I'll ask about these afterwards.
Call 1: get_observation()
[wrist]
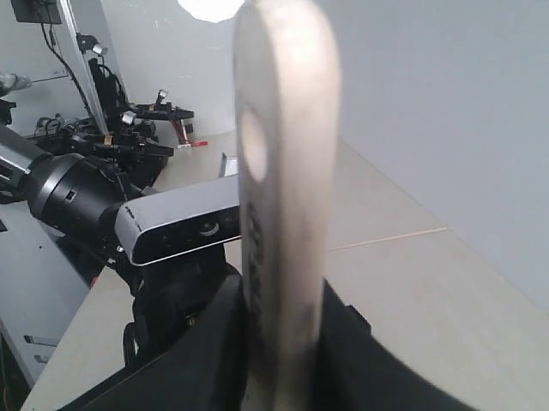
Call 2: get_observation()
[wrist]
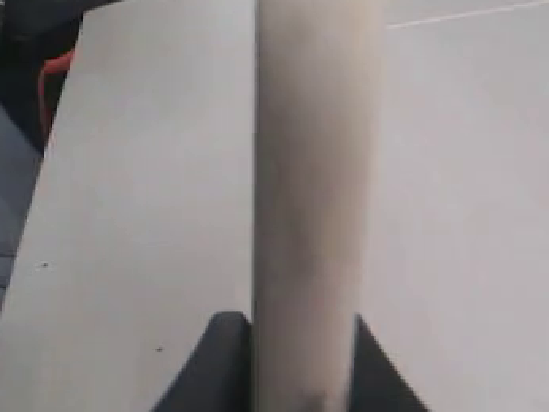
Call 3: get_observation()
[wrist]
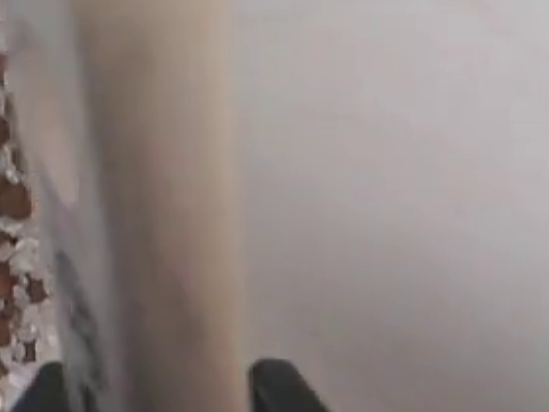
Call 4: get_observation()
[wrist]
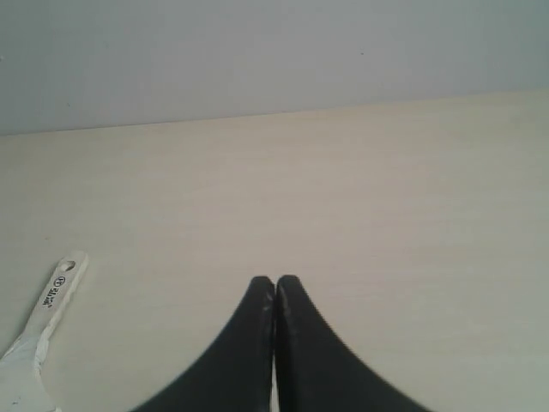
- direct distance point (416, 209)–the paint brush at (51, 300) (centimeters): 35.8
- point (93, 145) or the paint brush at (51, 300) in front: paint brush at (51, 300)
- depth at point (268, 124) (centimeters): 63.4
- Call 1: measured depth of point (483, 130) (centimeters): 63.7
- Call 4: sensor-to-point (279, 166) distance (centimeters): 53.6
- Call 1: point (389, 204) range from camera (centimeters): 93.7
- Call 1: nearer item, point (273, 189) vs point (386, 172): point (273, 189)
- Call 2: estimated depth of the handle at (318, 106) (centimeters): 7.0
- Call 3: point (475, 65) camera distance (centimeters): 14.0
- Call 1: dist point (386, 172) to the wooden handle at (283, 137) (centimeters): 105.4
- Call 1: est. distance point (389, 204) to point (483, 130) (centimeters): 32.9
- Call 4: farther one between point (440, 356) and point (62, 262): point (62, 262)
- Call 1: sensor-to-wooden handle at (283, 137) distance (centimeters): 6.8
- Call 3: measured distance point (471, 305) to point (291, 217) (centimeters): 3.7
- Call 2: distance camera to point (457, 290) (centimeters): 41.2
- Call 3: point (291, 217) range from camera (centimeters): 16.8
